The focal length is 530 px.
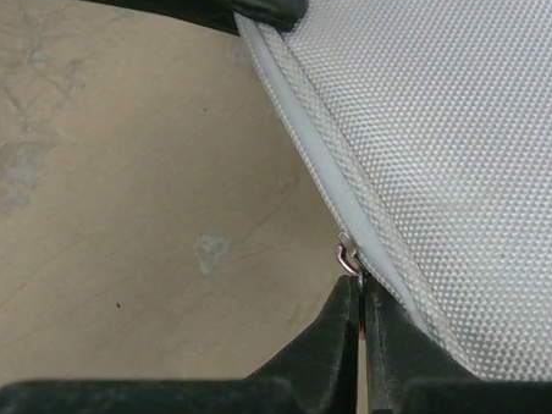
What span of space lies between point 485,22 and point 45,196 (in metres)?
0.215

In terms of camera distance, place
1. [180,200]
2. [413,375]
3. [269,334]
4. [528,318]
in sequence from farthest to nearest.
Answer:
[180,200], [269,334], [528,318], [413,375]

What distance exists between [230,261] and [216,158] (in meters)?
0.047

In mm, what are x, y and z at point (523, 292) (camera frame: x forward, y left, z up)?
(116, -58, -20)

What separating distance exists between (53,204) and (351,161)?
0.184m

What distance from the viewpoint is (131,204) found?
0.252 metres

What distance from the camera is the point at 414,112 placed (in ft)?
0.419

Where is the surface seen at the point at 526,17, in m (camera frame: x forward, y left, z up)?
(0.129, -0.064, 0.049)

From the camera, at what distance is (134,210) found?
250mm

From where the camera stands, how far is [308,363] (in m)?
0.085

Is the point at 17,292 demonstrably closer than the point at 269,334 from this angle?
No

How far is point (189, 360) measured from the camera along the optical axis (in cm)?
22.2

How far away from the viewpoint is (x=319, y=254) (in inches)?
8.45

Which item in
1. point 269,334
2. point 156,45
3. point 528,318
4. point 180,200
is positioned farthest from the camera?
point 156,45

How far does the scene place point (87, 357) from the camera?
239mm

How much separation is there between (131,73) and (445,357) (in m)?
0.227

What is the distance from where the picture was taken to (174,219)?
9.52 inches

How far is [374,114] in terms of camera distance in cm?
12.9

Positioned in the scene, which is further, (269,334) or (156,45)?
(156,45)

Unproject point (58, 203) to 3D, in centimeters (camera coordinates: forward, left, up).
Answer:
(26.5, 9.9, 0.1)

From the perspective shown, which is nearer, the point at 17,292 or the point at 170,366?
the point at 170,366

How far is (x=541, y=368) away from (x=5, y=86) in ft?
0.931

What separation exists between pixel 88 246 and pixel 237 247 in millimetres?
71
